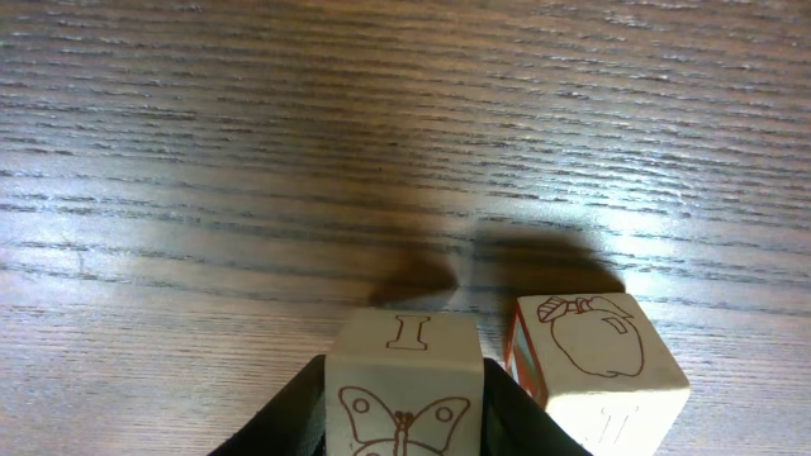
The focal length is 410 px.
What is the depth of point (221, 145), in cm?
8.4
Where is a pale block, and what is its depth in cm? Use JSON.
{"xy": [403, 381], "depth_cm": 7.8}
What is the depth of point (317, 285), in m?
0.106
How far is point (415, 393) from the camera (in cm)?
7.8
